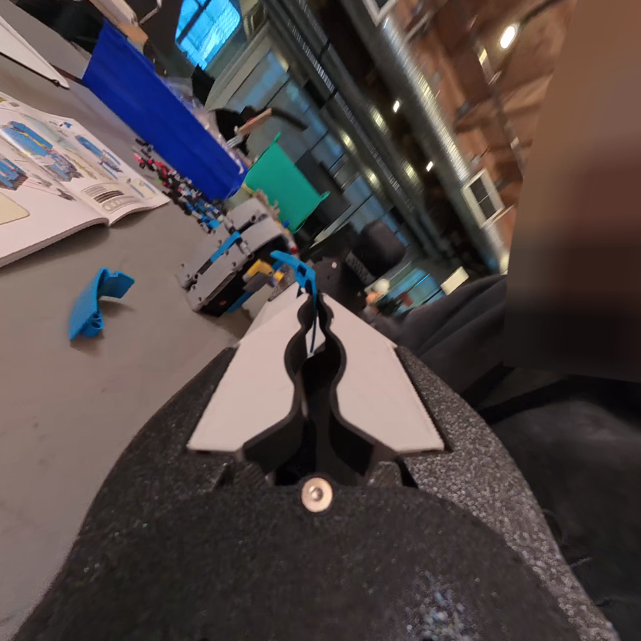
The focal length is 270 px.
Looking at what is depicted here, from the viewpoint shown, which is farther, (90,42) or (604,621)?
(90,42)

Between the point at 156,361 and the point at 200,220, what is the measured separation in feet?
1.112

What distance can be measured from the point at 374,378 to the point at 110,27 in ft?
2.304

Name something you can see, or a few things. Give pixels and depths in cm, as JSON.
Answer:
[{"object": "thin blue panel", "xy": [301, 274], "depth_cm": 14.1}, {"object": "bench", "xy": [104, 399], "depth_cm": 14.0}]

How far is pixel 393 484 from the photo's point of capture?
0.185 ft

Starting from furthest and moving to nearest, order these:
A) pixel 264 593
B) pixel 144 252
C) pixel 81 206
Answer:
pixel 144 252
pixel 81 206
pixel 264 593

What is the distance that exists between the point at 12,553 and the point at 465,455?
14.1cm

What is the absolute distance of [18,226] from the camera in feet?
0.512

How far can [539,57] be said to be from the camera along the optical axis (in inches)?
101.83

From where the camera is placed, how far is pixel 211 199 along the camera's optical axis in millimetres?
580

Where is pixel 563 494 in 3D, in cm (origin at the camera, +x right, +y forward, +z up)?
(18.5, 20.4, -13.3)

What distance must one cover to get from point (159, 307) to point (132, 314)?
30mm

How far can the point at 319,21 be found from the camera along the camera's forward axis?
166.84 inches

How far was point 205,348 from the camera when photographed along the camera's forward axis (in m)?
0.234

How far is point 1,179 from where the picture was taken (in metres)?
0.164

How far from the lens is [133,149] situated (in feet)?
1.422

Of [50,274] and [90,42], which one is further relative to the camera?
[90,42]

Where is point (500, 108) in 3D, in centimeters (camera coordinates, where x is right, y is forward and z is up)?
(175.1, 261.9, 206.6)
